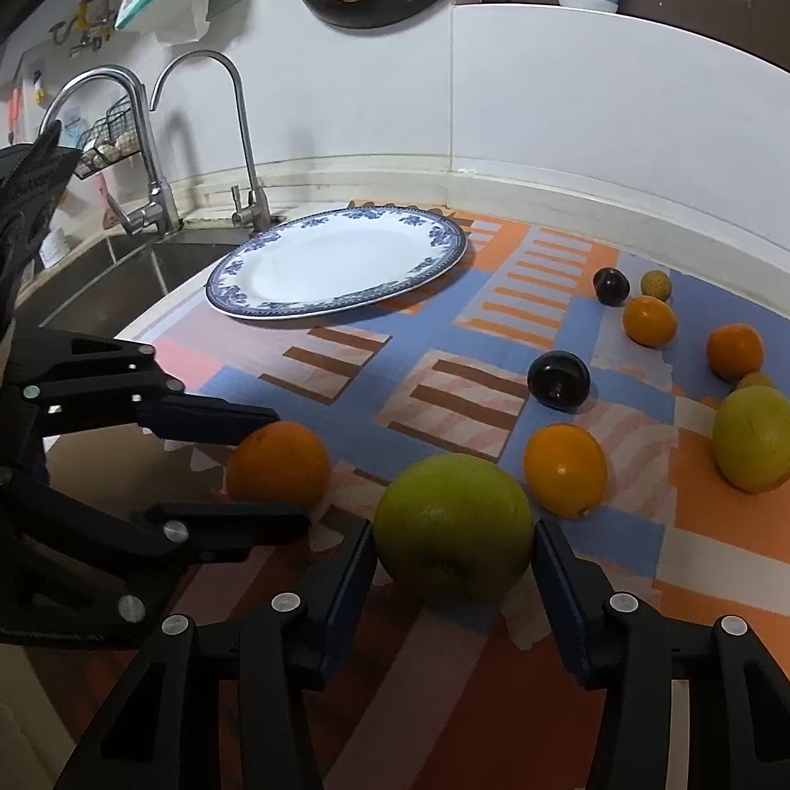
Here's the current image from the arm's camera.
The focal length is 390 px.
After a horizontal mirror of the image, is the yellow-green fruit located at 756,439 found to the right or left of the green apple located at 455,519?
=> Left
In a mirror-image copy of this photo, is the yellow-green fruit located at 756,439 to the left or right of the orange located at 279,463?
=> Left
